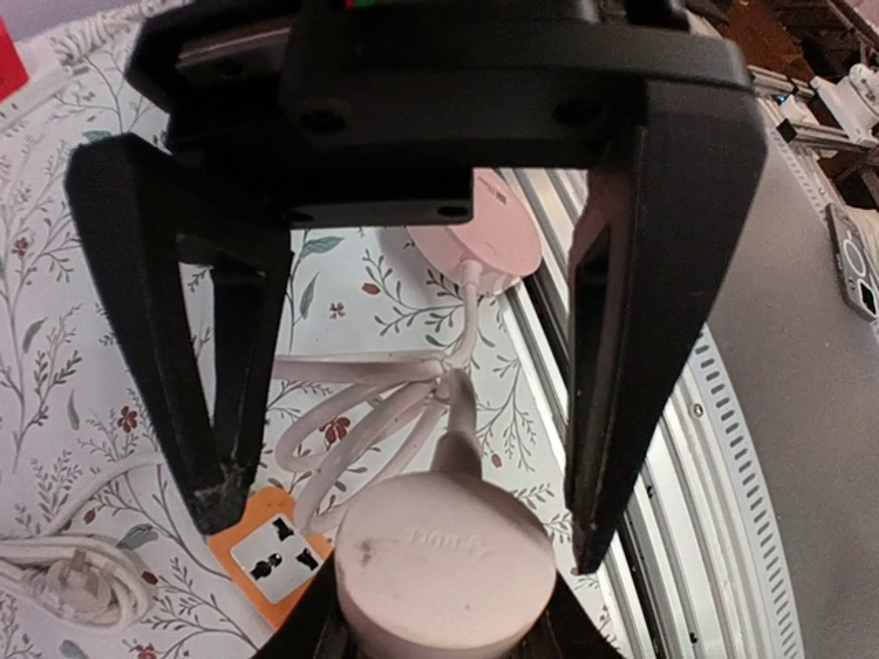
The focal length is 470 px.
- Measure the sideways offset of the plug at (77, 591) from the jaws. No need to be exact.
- Something like 7 in to the left.
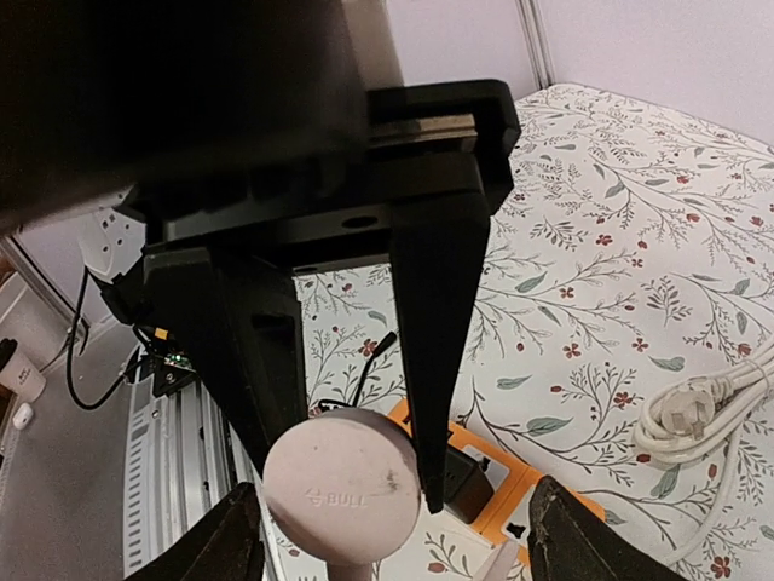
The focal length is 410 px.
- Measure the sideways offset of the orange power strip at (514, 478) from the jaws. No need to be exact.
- Something like 3 in to the right.
